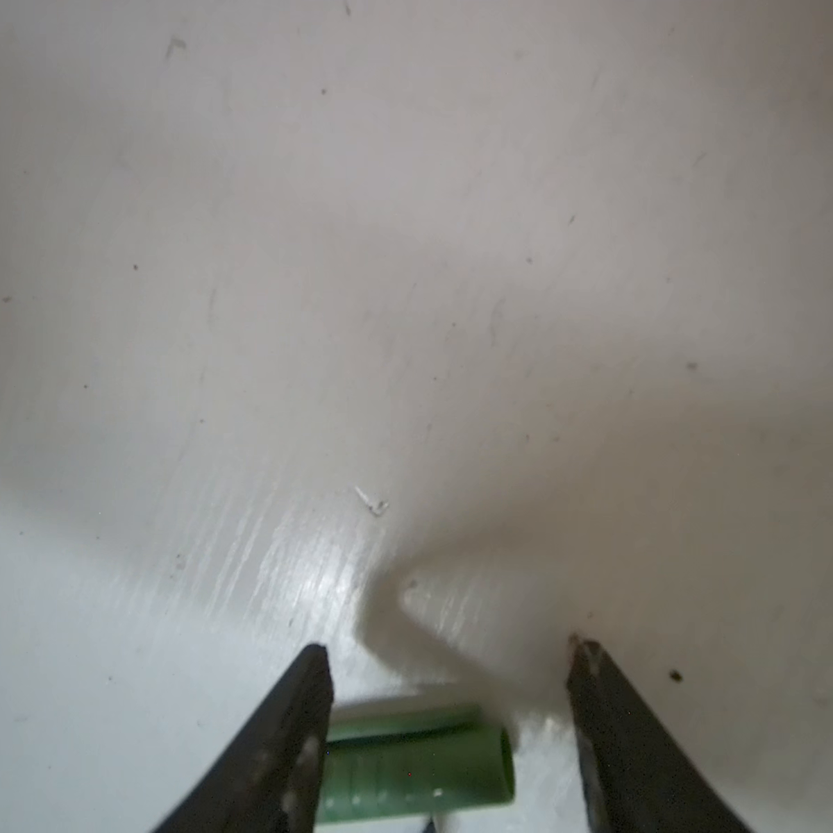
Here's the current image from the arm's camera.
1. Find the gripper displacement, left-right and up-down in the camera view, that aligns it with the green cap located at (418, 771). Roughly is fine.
0 inches left and 1 inch down, roughly.
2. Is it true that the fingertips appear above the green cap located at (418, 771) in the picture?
Yes.
